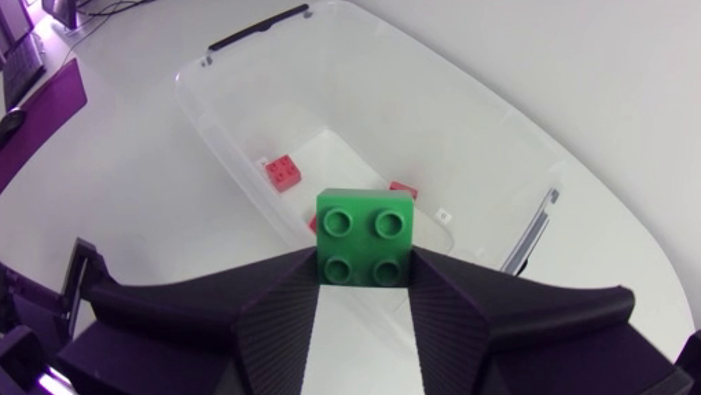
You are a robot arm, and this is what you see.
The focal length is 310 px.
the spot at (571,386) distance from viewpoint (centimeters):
3.1
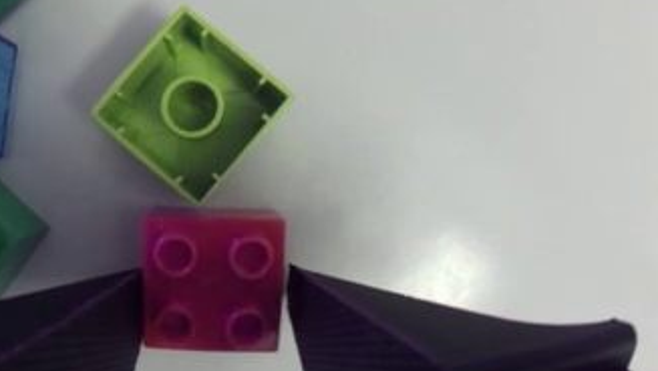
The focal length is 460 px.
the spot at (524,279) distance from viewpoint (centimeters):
13.7
